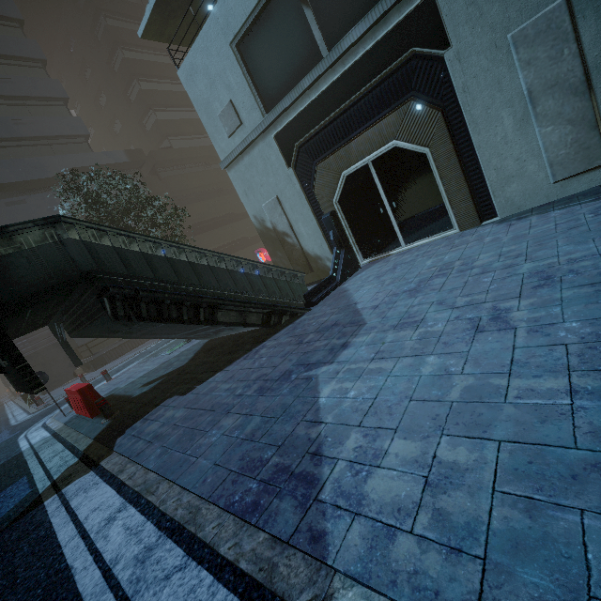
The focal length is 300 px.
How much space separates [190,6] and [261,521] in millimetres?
15449

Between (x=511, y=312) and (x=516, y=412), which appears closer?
(x=516, y=412)

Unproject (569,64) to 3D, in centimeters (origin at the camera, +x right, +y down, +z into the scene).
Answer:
(566, -497, 632)

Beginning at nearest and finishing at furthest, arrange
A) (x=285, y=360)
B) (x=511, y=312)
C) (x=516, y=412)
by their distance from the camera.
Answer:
(x=516, y=412), (x=511, y=312), (x=285, y=360)

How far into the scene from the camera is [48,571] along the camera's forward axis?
3275 mm

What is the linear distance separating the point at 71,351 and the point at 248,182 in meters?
8.85

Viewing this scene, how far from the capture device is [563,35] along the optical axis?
6195 millimetres

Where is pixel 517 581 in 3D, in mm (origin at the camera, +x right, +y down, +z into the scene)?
(1065, 1377, 1472)

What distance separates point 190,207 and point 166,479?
96.4ft

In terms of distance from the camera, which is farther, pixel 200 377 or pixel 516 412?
pixel 200 377

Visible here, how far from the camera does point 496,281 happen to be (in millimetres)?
4703

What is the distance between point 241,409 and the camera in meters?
4.64

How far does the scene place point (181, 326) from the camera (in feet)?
26.4

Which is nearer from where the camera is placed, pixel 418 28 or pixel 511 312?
pixel 511 312

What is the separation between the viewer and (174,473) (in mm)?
3836

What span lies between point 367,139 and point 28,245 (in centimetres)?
885

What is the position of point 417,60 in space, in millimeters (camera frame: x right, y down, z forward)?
(3040, -6238, 7812)

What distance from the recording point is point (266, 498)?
273 centimetres

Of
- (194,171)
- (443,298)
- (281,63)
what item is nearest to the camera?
(443,298)

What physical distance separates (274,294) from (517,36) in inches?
317

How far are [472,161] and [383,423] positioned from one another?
8.08 metres

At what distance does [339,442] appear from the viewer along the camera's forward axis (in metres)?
2.96

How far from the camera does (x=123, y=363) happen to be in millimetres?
17688
